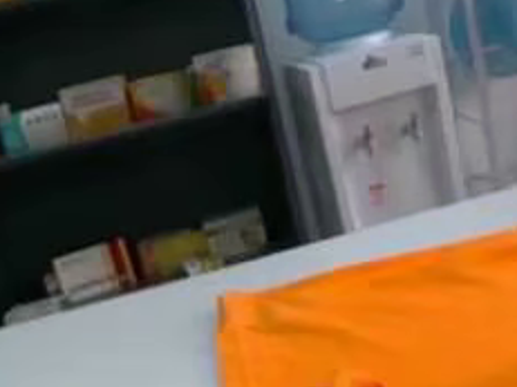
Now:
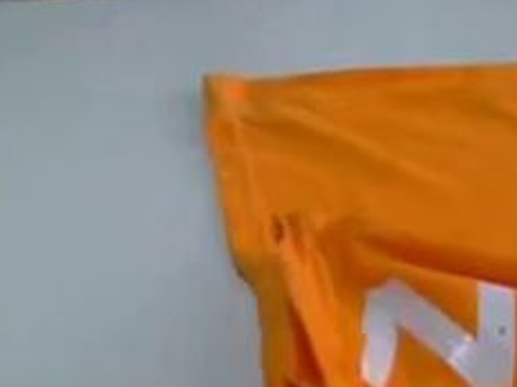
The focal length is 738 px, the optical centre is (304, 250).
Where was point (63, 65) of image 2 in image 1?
[88, 380]
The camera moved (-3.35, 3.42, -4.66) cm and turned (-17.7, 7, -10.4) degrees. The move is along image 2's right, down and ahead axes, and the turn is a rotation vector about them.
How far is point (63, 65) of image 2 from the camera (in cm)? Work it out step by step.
Same point in image 1: (88, 380)
Lens distortion: small
With the camera's turn undone = (88, 380) rotated by (17.7, -7, 10.4) degrees = (-15, 100)
Parallax in x = -15 - 63 = -78 px
Pixels from centre = -15 - 304 = -319 px
Depth = (focal length * move right - pixels from centre * move ahead) / parallax = (738 * (-3.35) - (-319) * (-4.66)) / (-78) = (-2472.3 - 1486.54) / (-78) = -3958.84 / (-78) = 50.8 cm
